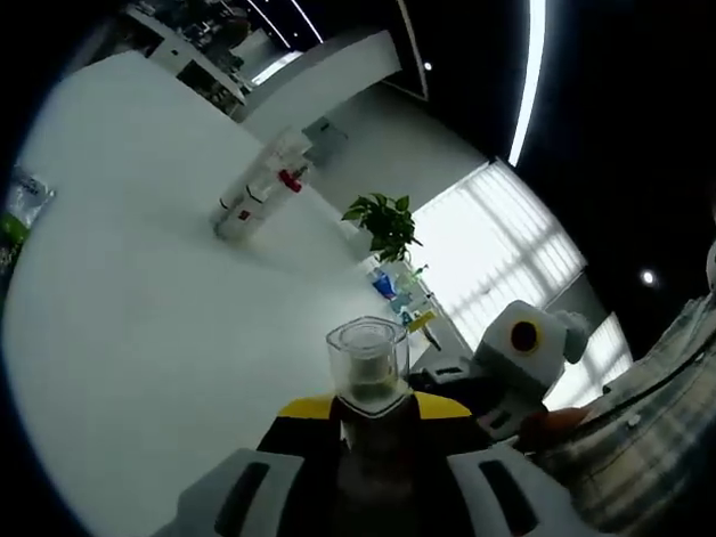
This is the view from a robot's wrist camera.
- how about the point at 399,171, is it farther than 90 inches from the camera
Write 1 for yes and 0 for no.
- 1
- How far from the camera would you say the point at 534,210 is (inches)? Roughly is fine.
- The point at 534,210 sits about 85 inches away.
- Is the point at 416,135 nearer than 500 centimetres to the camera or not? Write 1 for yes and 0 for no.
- 1
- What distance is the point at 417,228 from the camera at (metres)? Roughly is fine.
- Around 2.58 metres.
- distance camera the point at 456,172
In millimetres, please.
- It's 2525 millimetres away.
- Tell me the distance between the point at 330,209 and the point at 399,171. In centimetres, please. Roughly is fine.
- 165 centimetres or so.
